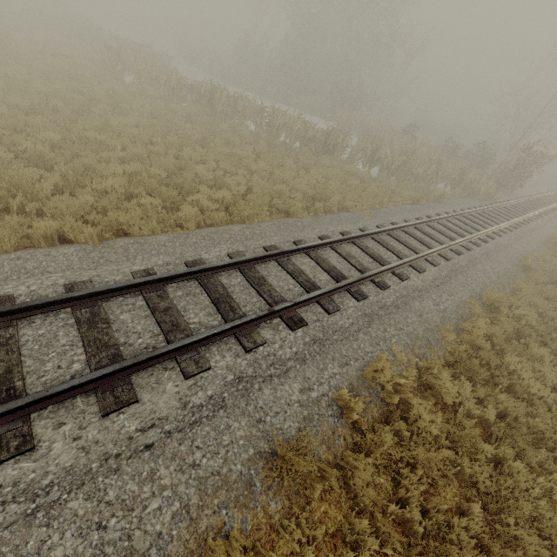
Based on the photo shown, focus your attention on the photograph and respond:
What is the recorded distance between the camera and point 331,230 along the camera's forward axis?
9086 millimetres

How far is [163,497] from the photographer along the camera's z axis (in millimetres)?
3080

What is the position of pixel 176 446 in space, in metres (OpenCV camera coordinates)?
(-1.28, 2.10, 3.48)

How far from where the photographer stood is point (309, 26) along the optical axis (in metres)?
31.3

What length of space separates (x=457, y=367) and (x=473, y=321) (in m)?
1.61

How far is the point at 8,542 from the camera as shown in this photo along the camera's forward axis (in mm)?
2561

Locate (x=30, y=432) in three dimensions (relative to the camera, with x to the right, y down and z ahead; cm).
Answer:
(-271, 169, 304)

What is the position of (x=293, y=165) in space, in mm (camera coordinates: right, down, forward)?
(767, -5675, 14023)

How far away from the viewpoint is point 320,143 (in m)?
18.6

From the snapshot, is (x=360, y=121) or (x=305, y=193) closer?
(x=305, y=193)

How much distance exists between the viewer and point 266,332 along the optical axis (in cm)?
507

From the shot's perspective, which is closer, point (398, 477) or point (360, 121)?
point (398, 477)

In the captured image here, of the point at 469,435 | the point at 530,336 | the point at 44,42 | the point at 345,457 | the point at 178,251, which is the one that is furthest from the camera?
the point at 44,42

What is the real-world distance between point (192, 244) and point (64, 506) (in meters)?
5.05

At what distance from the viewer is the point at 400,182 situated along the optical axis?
706 inches

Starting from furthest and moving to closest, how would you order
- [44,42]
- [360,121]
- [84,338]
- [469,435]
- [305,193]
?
[360,121]
[44,42]
[305,193]
[469,435]
[84,338]

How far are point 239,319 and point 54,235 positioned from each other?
15.1ft

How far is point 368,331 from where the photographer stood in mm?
6039

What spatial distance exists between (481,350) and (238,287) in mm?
6238

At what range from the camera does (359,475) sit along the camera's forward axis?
4.00m

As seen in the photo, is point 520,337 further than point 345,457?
Yes

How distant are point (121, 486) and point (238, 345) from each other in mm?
2267
